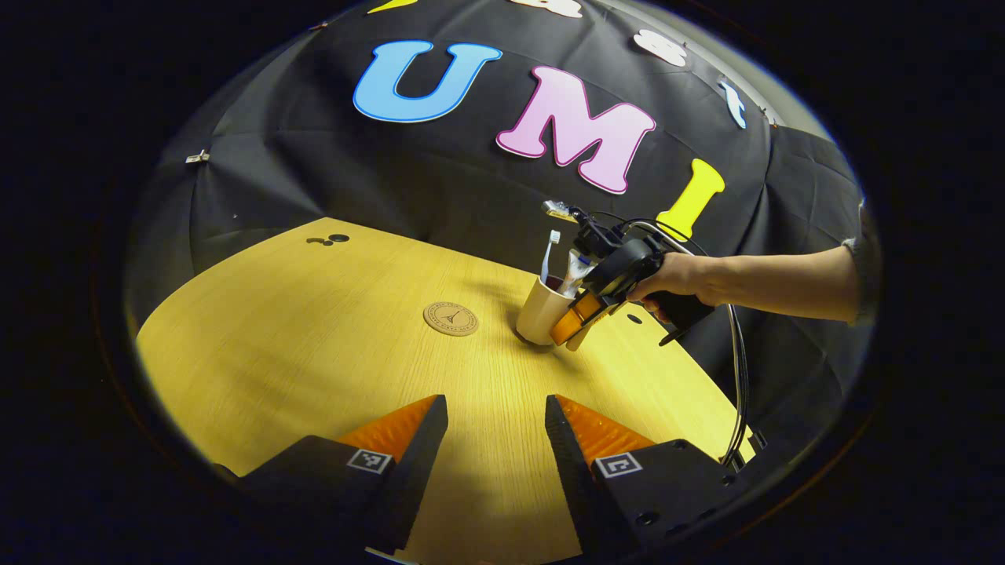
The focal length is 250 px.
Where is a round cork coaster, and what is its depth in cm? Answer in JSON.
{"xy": [451, 318], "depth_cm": 38.6}
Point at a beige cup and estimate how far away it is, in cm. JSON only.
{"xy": [540, 314], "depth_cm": 36.8}
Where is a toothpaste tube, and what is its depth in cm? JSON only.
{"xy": [575, 271], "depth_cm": 34.7}
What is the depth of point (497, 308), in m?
0.47
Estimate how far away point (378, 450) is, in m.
0.08
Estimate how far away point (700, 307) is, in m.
0.21
